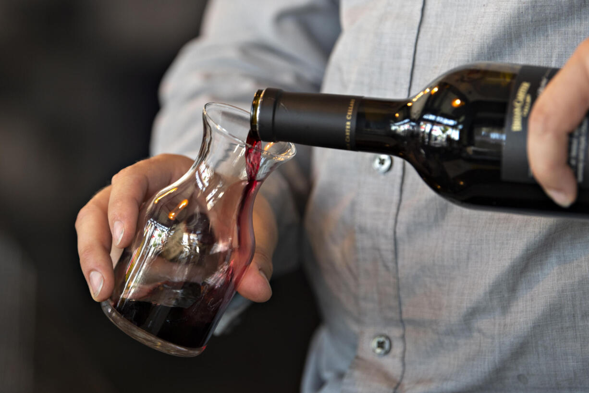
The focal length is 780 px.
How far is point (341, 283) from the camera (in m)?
0.613
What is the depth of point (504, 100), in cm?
38.7
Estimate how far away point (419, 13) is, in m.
0.533
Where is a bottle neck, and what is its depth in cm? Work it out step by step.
Location: (331, 120)
Opposite edges: (251, 112), (414, 125)
Size in the image = √((414 - 251)² + (125 - 112)²) = 164 px
Physical size ≈ 8.7 cm
Distance = focal length · physical size / size in the image = 780 · 8.7 / 164 = 41.4 cm
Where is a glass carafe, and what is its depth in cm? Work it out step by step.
Location: (193, 239)
Opposite edges: (146, 343), (248, 114)
Size in the image = √((248 - 146)² + (343 - 114)²) = 251 px
Physical size ≈ 14.5 cm
Distance = focal length · physical size / size in the image = 780 · 14.5 / 251 = 45.1 cm
